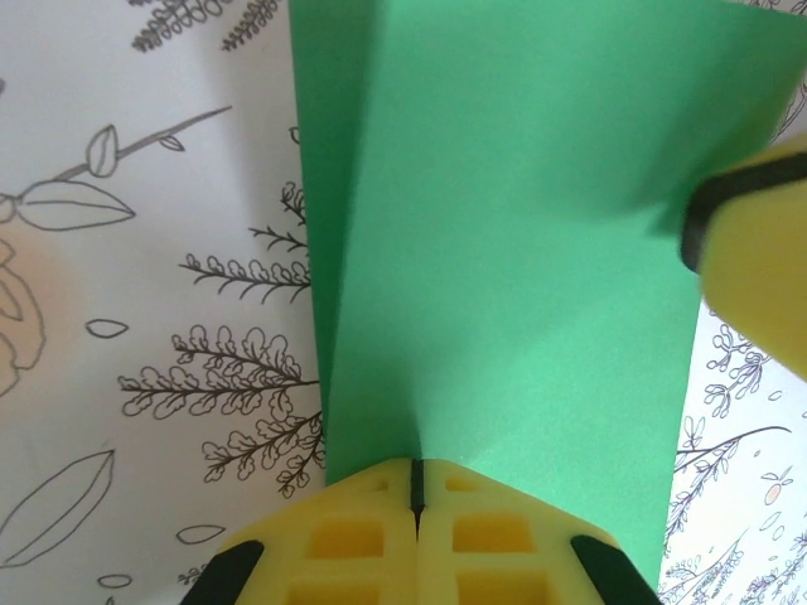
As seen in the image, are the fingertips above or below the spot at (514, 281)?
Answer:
In the image, the fingertips are below the spot at (514, 281).
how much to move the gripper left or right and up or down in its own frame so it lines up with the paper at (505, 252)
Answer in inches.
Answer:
Move the gripper 0.6 in right and 1.6 in up.
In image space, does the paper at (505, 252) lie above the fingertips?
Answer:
Yes.
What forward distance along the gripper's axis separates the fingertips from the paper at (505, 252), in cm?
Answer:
1.3 cm more.
